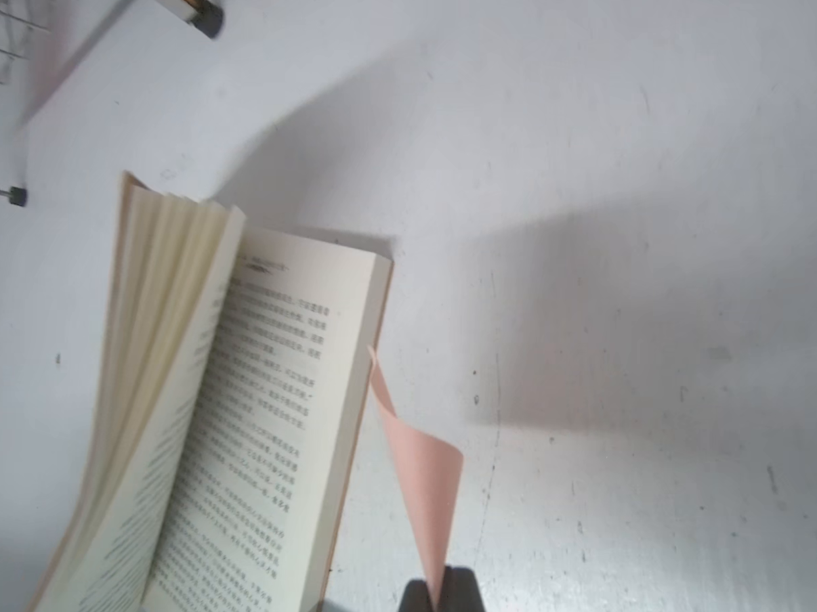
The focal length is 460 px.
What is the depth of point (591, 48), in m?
0.144
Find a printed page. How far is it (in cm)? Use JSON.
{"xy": [246, 539], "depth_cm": 21.6}
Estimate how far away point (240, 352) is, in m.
0.223
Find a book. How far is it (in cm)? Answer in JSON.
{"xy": [242, 317], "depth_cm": 22.3}
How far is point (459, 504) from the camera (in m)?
0.163
